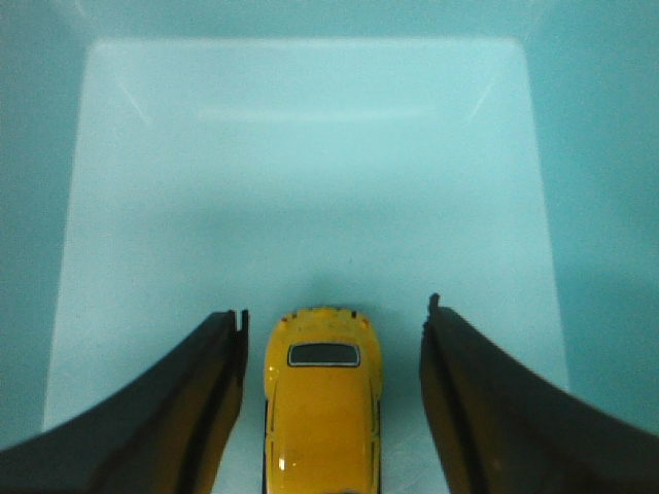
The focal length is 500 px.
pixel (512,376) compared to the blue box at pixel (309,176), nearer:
pixel (512,376)
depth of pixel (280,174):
23.9 centimeters
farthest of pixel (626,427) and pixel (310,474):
pixel (310,474)
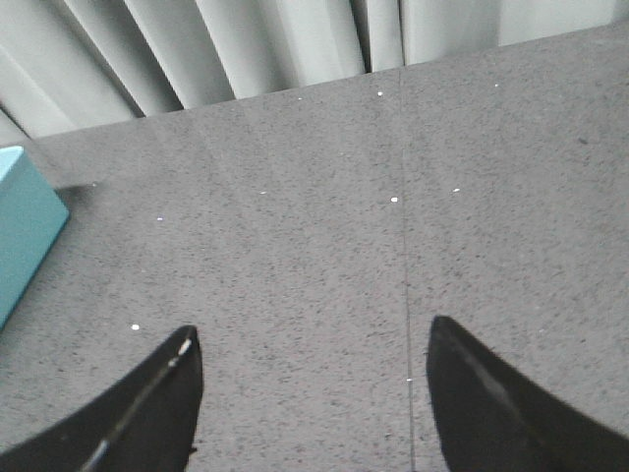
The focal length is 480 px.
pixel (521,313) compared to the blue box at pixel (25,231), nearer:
pixel (521,313)
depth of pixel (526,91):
53.0 centimeters
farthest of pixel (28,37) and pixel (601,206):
pixel (28,37)
